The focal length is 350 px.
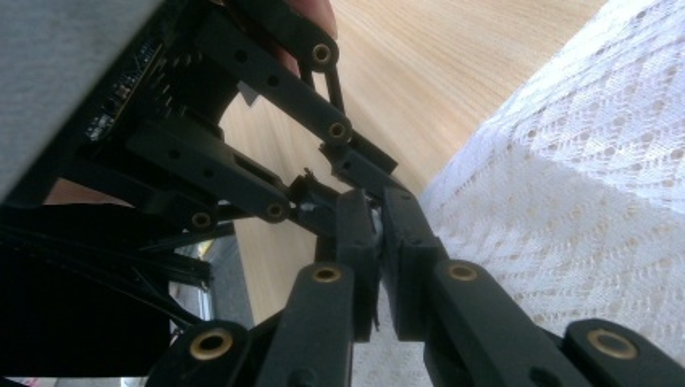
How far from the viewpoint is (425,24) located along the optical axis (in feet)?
0.589

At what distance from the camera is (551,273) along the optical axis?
0.100 m

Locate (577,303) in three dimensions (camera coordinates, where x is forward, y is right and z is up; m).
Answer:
(0.094, 0.063, -0.030)

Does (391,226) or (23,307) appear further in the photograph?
(23,307)

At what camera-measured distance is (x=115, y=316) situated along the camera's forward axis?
1.171 m

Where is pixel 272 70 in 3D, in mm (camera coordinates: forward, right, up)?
(85, -17, 30)

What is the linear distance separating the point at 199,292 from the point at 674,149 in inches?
64.99

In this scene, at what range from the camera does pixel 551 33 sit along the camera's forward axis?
5.13 inches

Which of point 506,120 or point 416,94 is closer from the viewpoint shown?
point 506,120

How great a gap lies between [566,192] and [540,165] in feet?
0.041

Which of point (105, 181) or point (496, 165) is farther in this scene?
point (496, 165)

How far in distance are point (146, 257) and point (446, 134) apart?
138.7 centimetres

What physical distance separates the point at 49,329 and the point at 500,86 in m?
1.341

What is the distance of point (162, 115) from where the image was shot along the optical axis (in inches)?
3.22

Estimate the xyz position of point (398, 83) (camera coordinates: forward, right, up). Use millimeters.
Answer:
(176, 28, 55)

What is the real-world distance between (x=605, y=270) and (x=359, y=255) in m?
0.066

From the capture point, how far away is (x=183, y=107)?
0.094m

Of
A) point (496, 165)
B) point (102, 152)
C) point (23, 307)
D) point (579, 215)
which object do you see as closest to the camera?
point (102, 152)

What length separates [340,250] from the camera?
0.087 m

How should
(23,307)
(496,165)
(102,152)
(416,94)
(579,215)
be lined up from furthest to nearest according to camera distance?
(23,307), (416,94), (496,165), (579,215), (102,152)

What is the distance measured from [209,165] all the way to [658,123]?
0.120m

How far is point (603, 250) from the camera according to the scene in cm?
9.4

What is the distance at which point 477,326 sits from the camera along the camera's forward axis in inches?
2.49
